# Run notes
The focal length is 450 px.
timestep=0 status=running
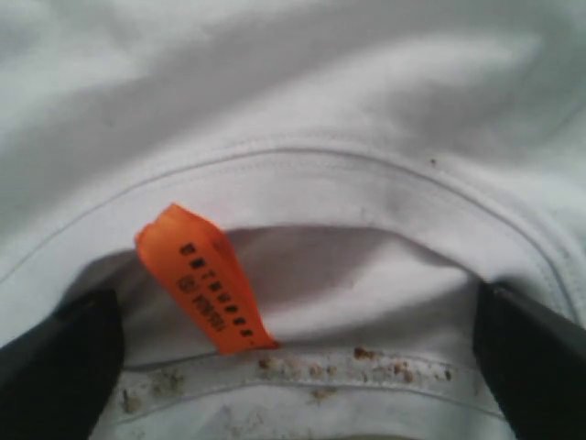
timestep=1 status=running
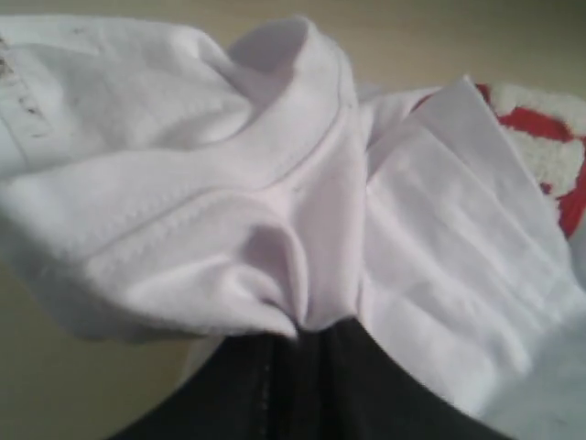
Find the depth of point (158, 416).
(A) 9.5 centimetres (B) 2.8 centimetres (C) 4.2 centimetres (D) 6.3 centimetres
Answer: (D)
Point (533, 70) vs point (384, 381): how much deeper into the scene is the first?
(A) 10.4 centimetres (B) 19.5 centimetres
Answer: (B)
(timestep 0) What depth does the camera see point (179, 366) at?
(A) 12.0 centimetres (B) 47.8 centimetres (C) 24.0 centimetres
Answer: (A)
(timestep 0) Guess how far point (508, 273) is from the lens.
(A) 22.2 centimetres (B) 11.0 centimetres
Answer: (B)
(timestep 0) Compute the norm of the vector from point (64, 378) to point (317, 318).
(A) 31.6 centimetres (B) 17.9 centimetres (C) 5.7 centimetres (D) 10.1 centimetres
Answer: (C)
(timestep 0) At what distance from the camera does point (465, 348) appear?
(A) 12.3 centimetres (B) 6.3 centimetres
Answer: (A)
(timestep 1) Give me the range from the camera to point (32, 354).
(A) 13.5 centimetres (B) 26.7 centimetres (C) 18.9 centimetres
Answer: (C)
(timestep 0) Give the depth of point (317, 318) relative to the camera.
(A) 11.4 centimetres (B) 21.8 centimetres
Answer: (A)
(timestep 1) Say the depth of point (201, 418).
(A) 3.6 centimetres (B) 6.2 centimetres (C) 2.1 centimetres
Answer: (B)
